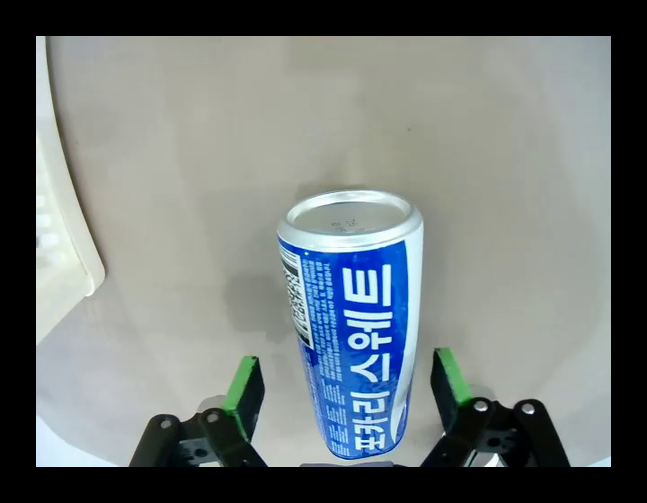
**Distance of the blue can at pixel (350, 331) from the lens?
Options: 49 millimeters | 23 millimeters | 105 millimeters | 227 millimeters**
105 millimeters

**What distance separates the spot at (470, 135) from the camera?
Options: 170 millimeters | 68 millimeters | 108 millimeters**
108 millimeters

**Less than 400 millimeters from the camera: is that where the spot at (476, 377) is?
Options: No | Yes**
Yes

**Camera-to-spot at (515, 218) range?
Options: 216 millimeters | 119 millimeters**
119 millimeters

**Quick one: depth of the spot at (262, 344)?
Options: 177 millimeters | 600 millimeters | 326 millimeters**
177 millimeters

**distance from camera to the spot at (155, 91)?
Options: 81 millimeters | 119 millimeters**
119 millimeters

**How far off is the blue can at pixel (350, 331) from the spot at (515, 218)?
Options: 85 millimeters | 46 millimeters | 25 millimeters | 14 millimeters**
85 millimeters

